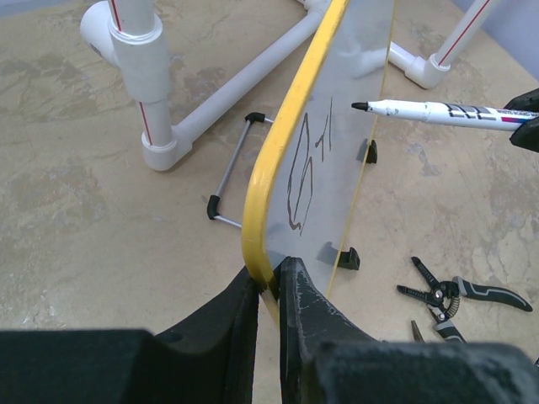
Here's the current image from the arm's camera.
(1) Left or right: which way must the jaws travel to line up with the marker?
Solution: right
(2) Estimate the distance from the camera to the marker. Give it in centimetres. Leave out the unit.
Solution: 16.3
